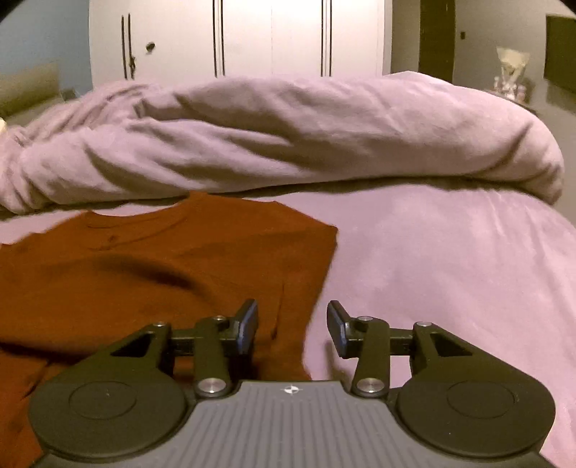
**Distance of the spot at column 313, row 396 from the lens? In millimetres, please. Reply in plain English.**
Its depth is about 54 mm.

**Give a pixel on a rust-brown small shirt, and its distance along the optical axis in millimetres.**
column 154, row 263, 199 mm

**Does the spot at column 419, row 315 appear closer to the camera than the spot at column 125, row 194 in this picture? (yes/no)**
yes

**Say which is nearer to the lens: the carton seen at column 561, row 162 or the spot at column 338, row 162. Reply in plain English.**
I can't answer that: there isn't a carton in the photo.

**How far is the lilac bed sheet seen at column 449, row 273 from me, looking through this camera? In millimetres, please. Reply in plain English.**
Estimated at 215 mm.

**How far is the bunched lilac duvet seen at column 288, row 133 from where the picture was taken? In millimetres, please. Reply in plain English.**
It's roughly 315 mm from the lens.

